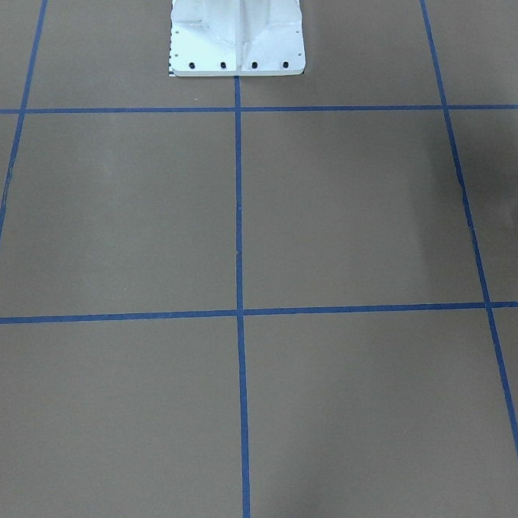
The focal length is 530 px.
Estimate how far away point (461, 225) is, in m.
0.922
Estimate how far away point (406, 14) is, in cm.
112.4
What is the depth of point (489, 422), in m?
0.781
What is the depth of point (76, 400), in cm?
76.8
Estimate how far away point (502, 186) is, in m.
0.961
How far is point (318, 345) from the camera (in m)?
0.817
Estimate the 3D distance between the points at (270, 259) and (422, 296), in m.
0.256
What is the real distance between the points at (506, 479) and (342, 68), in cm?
78.0
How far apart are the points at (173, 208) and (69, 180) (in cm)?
19.2
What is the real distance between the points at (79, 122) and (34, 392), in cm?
48.3
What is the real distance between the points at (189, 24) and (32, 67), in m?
0.315
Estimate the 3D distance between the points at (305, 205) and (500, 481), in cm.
51.6
